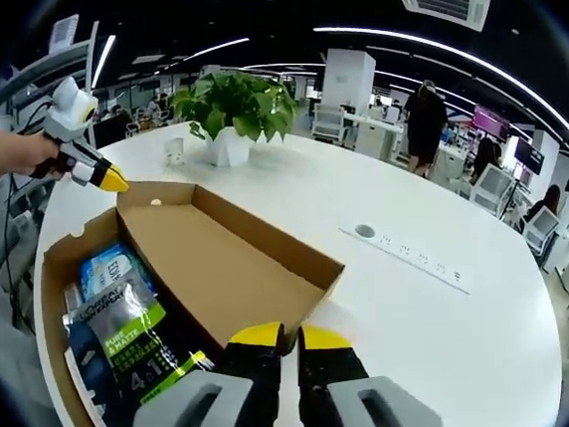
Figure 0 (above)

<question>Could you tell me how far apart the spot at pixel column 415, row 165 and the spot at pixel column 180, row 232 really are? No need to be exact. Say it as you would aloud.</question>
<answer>Two hundred seventy-seven centimetres.</answer>
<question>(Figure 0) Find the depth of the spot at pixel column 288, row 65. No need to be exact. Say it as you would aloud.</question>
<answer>Five hundred thirty centimetres.</answer>
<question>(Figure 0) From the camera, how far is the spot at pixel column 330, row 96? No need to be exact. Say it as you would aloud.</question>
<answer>Four hundred seventy-three centimetres.</answer>
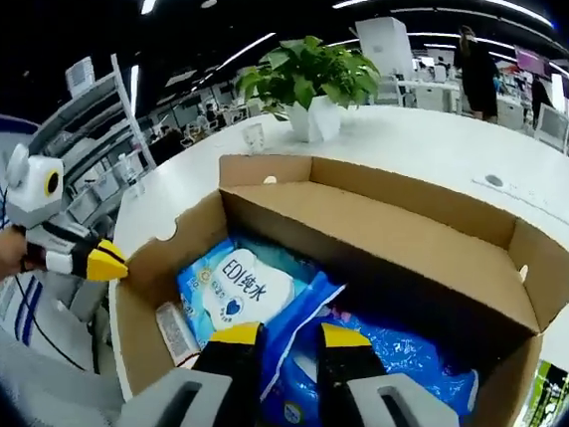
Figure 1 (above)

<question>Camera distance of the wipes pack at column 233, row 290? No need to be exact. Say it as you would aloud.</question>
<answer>Seventeen centimetres.</answer>
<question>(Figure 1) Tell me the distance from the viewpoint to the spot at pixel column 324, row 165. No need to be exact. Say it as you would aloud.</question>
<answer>Thirty centimetres.</answer>
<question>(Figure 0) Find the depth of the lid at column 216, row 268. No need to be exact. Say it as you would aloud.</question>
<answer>Twenty centimetres.</answer>
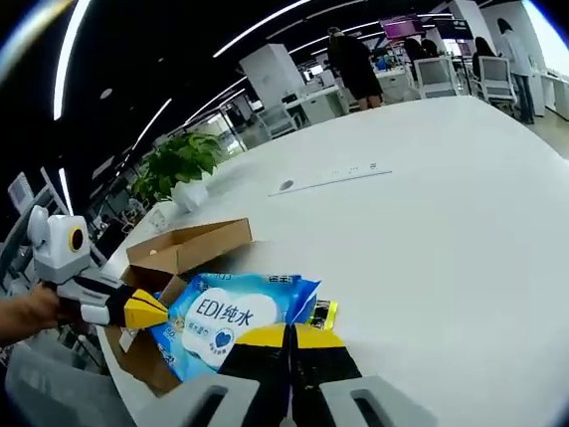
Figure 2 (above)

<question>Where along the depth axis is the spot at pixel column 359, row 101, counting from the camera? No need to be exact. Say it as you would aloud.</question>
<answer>Two hundred thirty-one centimetres.</answer>
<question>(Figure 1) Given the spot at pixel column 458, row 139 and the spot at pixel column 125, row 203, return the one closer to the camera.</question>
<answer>The spot at pixel column 458, row 139.</answer>
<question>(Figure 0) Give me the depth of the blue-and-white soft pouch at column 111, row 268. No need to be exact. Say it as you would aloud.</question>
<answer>Twenty-one centimetres.</answer>
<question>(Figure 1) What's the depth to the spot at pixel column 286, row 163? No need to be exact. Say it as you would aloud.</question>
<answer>Twenty-nine centimetres.</answer>
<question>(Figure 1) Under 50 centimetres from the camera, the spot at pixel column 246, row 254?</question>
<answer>Yes.</answer>
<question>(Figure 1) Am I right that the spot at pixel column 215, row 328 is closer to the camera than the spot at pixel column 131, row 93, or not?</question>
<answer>Yes.</answer>
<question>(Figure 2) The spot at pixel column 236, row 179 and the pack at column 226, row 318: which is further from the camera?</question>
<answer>The spot at pixel column 236, row 179.</answer>
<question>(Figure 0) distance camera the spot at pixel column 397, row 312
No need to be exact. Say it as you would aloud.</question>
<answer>Twenty-four centimetres.</answer>
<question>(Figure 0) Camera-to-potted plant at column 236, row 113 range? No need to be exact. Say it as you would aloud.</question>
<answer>Forty-nine centimetres.</answer>
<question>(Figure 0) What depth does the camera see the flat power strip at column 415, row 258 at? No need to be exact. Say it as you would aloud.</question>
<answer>Thirty-three centimetres.</answer>
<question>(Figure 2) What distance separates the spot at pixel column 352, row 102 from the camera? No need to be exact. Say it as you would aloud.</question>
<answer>Two hundred fifty-six centimetres.</answer>
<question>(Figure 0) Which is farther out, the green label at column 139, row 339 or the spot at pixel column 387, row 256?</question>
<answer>The spot at pixel column 387, row 256.</answer>
